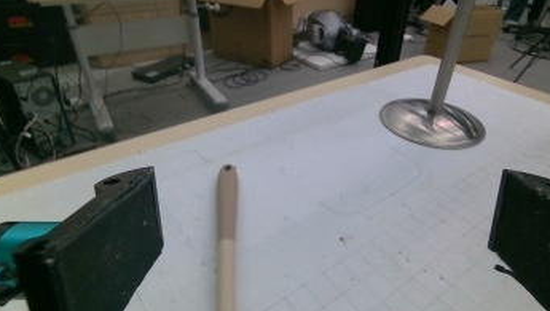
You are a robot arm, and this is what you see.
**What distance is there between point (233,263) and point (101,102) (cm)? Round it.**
177 cm

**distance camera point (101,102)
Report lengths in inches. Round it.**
70 in

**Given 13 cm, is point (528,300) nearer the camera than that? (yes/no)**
no

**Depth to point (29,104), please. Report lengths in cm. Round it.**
136 cm

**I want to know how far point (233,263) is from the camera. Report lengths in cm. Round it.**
27 cm

